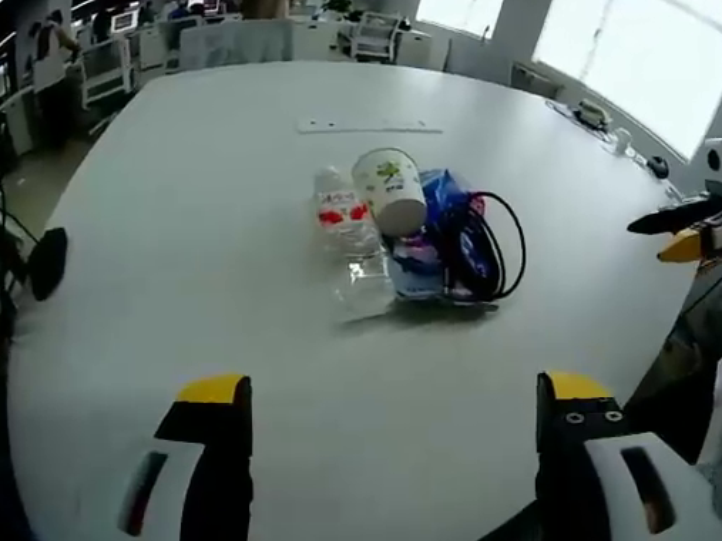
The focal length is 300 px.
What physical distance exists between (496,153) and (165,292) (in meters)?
0.603

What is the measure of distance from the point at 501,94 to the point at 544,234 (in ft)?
3.047

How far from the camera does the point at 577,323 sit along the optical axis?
0.279 metres

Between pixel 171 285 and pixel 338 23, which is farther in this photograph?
pixel 338 23

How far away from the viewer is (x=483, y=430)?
20.2 cm

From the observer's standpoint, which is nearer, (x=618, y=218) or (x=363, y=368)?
(x=363, y=368)

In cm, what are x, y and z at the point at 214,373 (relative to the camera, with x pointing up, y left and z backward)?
(-8.3, 11.7, -20.8)

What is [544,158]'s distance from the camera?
577mm

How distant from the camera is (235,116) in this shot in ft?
1.620

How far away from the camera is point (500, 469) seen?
0.590 ft

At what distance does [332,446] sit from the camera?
0.616 ft

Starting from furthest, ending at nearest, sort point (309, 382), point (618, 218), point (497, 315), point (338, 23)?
point (338, 23) → point (618, 218) → point (497, 315) → point (309, 382)

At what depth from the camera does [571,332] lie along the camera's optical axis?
0.886ft

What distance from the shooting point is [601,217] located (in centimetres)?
45.2

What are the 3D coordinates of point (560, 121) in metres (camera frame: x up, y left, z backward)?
(0.596, -0.798, -0.910)

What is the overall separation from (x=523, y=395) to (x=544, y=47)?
3.079 meters

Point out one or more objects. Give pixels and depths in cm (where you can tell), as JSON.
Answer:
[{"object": "white table", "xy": [214, 192], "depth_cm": 34.2}, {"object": "flat white strip", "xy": [368, 127], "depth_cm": 51.3}, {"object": "white paper cup", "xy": [392, 190], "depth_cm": 27.3}, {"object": "clear plastic bottle", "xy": [349, 228]}]

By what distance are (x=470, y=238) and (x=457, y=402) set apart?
0.581ft
